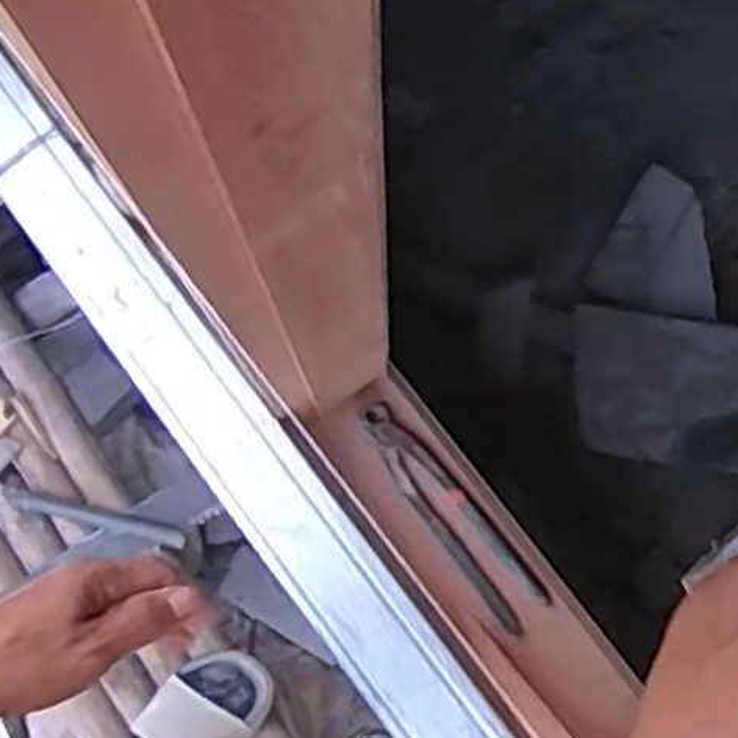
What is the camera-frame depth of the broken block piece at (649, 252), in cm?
150.4
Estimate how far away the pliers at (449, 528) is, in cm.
89.4
